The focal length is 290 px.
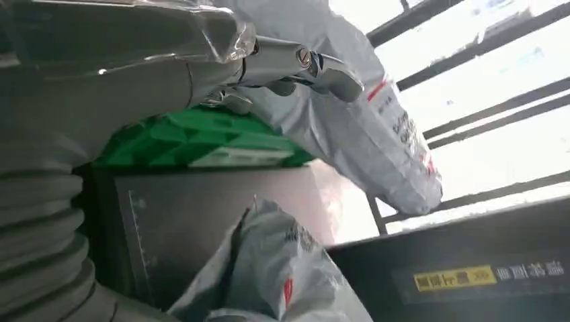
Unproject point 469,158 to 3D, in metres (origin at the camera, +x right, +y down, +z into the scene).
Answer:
(1.599, -0.035, 2.546)

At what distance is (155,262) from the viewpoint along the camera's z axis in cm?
21.8

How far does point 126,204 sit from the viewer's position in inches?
8.42

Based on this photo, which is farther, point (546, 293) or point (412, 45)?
point (412, 45)

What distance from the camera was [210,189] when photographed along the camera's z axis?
11.96 inches

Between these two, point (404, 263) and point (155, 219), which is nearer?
point (155, 219)

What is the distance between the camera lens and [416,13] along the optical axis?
245.1 centimetres

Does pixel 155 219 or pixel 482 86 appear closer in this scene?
pixel 155 219

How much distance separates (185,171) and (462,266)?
1.106ft

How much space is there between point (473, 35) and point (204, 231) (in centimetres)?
279.7

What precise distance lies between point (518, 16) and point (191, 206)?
111.91 inches

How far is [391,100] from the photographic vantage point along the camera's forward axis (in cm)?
22.0

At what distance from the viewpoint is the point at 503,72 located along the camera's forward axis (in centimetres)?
228.2

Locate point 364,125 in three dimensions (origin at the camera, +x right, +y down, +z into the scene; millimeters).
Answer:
(57, -28, 219)

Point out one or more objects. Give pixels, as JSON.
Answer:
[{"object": "parcel", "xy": [269, 275]}]

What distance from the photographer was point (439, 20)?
7.908 ft

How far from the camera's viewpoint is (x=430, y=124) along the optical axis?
260.3 cm

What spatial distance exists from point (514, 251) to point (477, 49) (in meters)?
2.57
